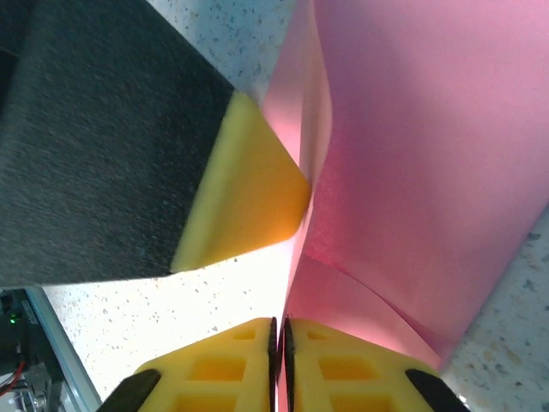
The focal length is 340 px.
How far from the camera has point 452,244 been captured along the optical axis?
9.0 cm

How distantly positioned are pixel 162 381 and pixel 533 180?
0.091m

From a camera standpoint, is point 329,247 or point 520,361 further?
point 329,247

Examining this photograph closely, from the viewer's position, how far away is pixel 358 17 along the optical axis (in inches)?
4.15

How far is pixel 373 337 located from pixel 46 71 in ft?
0.346

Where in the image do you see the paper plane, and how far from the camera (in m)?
(413, 171), 0.096 m

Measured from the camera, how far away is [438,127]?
9.1cm

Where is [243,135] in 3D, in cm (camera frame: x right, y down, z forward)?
(-0.6, -1.4, 6.2)

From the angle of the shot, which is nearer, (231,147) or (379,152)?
(231,147)

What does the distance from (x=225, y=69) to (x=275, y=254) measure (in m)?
0.084

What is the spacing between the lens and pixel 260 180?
0.232 feet

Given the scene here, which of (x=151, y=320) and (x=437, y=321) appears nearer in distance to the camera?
(x=437, y=321)

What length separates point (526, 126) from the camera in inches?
3.09

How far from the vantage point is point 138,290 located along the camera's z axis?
8.19 inches

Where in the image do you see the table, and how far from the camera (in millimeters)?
(240, 33), 141 millimeters

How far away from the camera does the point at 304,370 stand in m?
0.063

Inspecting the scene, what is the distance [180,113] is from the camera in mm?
56

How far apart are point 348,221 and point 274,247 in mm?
35

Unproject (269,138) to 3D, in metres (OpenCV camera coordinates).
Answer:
(-0.001, -0.014, 0.069)
